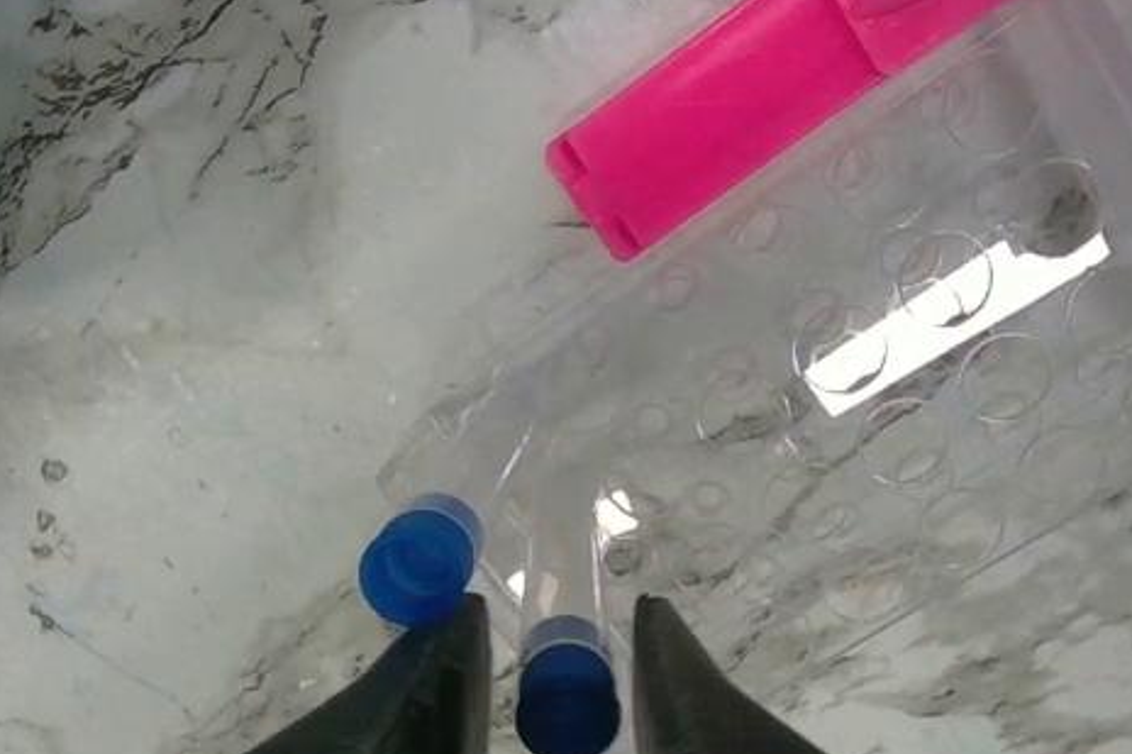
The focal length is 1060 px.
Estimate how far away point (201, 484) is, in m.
0.219
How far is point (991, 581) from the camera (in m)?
0.219
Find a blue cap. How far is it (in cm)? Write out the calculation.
Pixel: (428, 540)
Edge pixels: (390, 621), (452, 497)
Size in the image = sqrt((452 - 390)^2 + (621 - 497)^2) = 139 px
Real size ≈ 1.8 cm
Distance from the camera = focal length * real size / size in the image = 1060 * 1.8 / 139 = 13.7 cm
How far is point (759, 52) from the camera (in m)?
0.179
